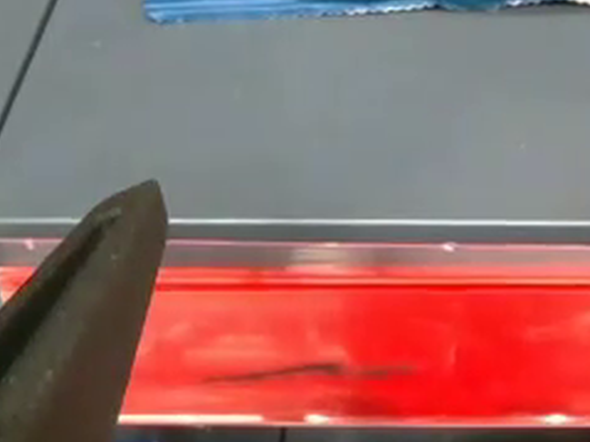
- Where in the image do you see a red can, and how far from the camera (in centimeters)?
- Not found.
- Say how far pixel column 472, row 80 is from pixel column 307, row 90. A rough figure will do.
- 4 cm.
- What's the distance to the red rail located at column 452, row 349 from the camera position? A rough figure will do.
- 17 cm.
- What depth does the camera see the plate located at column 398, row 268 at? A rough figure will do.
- Can't see any plate.
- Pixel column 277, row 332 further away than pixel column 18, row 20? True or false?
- False.
